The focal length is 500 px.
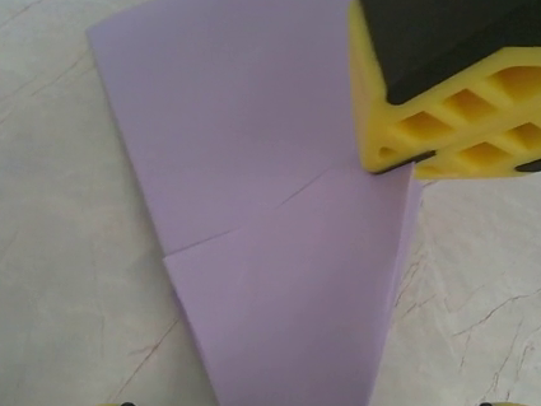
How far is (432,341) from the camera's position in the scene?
158 millimetres

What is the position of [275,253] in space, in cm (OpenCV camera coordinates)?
(0.2, 1.7, 16.4)

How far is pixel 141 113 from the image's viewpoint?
183mm

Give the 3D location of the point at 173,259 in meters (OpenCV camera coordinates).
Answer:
(-0.030, 0.018, 0.160)

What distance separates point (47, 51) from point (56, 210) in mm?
65

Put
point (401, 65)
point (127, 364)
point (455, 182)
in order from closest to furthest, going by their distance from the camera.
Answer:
point (401, 65) < point (127, 364) < point (455, 182)

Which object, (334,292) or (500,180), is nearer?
(334,292)

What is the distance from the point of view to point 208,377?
144mm

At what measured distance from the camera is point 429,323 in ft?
0.53

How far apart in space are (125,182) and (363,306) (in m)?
0.09

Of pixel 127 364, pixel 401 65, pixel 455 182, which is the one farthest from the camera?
pixel 455 182

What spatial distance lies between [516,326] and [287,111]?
0.11 metres

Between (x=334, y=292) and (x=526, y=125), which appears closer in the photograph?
(x=526, y=125)

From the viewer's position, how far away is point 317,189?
17.7 cm

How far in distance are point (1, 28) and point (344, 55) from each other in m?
0.13

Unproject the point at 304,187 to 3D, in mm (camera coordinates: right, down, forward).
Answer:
(12, -5, 176)

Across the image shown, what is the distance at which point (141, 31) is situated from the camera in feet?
0.66

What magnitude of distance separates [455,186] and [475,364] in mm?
67

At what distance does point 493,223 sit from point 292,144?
0.08 meters

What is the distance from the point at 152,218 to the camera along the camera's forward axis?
0.543 ft

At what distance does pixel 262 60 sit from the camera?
0.20m

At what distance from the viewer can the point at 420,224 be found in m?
0.18

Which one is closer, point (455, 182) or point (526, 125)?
point (526, 125)
